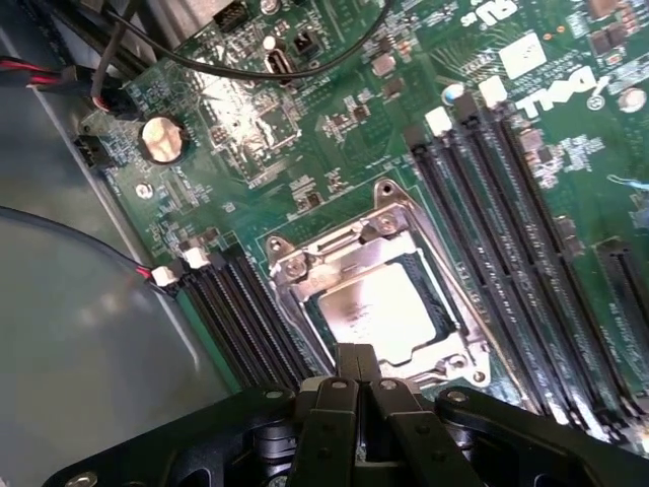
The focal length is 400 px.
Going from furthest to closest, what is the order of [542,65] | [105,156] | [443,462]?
[105,156]
[542,65]
[443,462]

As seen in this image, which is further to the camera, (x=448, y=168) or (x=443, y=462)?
(x=448, y=168)

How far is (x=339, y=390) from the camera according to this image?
107mm

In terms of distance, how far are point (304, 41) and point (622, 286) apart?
0.523 feet

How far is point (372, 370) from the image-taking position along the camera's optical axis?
0.129m

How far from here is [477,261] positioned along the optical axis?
0.546ft

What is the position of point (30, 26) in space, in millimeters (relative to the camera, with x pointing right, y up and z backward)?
(-143, 108, -193)

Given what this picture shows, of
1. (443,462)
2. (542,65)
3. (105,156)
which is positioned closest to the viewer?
(443,462)

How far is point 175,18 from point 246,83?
0.176ft

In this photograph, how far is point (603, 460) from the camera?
7.6 cm

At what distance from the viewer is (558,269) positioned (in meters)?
0.160

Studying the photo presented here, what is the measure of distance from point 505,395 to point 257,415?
13.5cm

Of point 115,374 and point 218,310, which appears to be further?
point 218,310

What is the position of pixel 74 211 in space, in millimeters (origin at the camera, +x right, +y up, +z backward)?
(-111, 16, -176)

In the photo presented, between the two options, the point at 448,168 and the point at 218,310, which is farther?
the point at 218,310

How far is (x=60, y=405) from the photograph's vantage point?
13.5 centimetres

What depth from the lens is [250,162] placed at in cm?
18.0

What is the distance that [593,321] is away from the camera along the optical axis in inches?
6.45

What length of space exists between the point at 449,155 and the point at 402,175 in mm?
21

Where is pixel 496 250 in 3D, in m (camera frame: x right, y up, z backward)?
(0.071, -0.001, -0.164)

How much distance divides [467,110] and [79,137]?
0.169m

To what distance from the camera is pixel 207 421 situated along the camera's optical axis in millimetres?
92

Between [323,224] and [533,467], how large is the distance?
121mm
